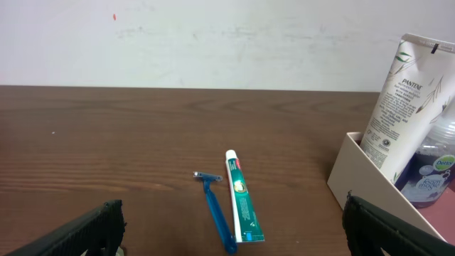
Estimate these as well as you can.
Query: If the bottle at <427, 176> were turned to face away from the teal Colgate toothpaste tube at <247, 227>, which way would it face in the image, right or left?
Result: right
Query: Which way, left or right, would the bottle at <427, 176> travel in the picture if someone kicked it straight away from the blue razor at <228, 240>?
Result: right
Query: If someone viewed this photo upside down, would the bottle at <427, 176> look lower than the teal Colgate toothpaste tube at <247, 227> to them?
Result: yes
